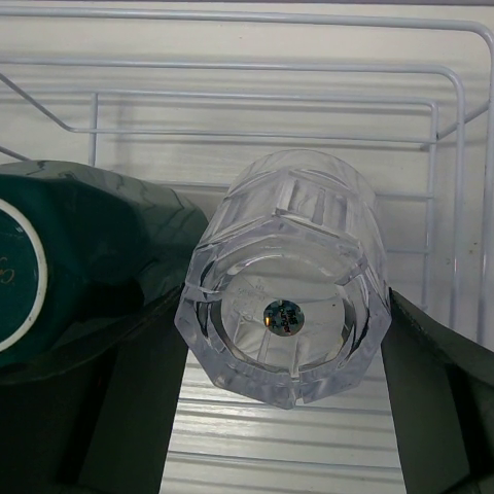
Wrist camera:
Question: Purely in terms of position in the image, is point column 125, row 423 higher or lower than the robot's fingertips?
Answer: In the image, point column 125, row 423 appears lower than the robot's fingertips.

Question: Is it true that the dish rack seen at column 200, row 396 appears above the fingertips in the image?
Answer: No.

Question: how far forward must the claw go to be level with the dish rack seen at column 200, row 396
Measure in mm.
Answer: 6mm in the pointing direction.

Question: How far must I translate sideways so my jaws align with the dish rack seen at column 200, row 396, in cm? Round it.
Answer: Looks like 6cm to the left.

